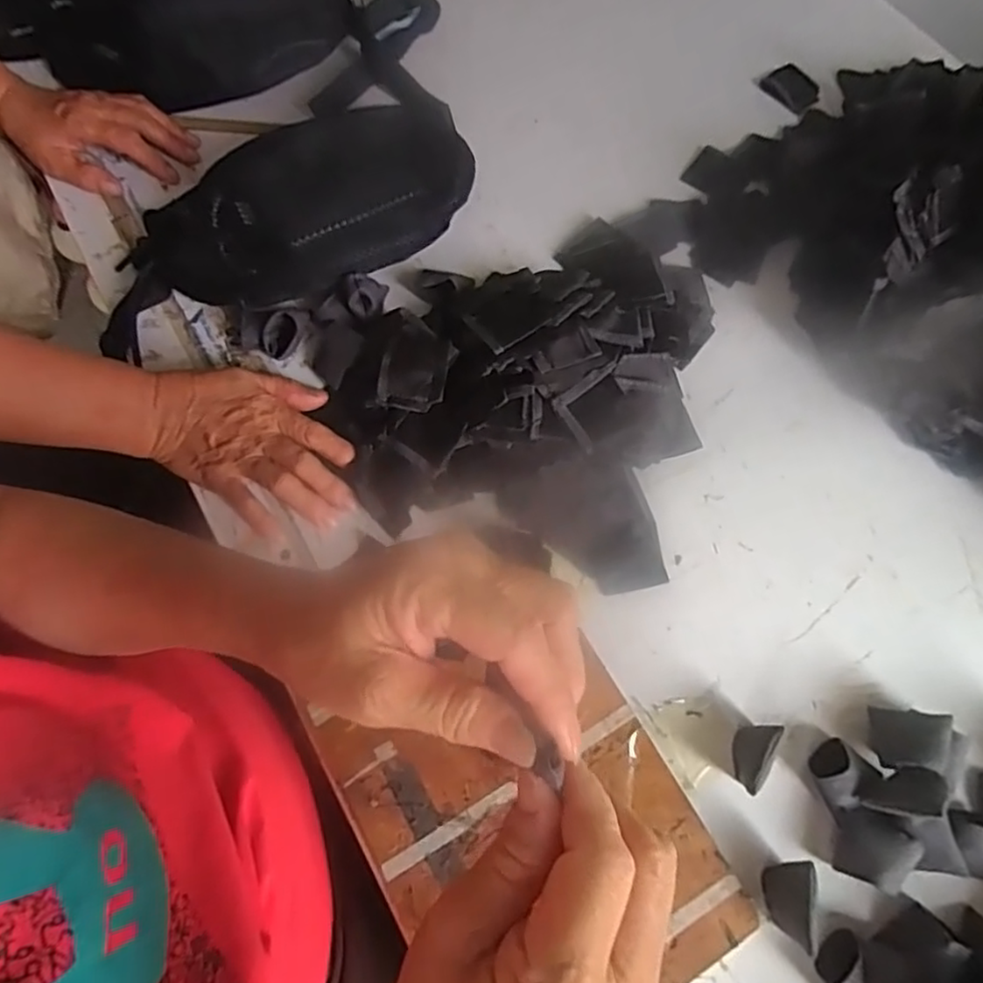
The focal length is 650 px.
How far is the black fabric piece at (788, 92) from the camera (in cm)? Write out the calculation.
Edge pixels: (770, 70), (815, 105)
Real size ≈ 5.7 cm
Apparent size = √((815 − 770)² + (105 − 70)²) = 57 px
Depth = focal length × real size / apparent size = 650 × 5.7 / 57 = 65.0 cm
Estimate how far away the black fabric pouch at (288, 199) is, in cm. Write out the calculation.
Edge pixels: (114, 358), (438, 99)
Real size ≈ 34.1 cm
Apparent size = √((438 − 114)² + (358 − 99)²) = 415 px
Depth = focal length × real size / apparent size = 650 × 34.1 / 415 = 53.4 cm
